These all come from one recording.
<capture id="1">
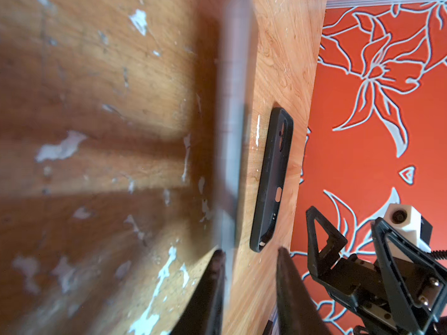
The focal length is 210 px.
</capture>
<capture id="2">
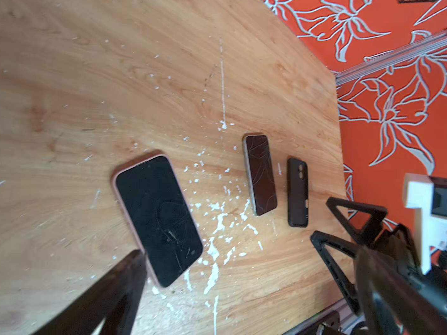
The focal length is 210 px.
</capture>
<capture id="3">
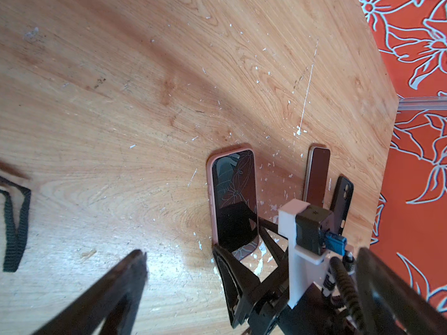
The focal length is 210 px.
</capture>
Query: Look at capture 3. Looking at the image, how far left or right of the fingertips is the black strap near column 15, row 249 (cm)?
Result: I need to move sideways to line up with the black strap near column 15, row 249, and the move is 17.1 centimeters left.
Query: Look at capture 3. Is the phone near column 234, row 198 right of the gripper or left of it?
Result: Measured against the claw, the phone near column 234, row 198 lies left.
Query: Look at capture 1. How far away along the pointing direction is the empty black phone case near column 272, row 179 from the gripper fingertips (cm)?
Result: The along-axis distance from the fingertips to the empty black phone case near column 272, row 179 works out to 13.5 centimeters.
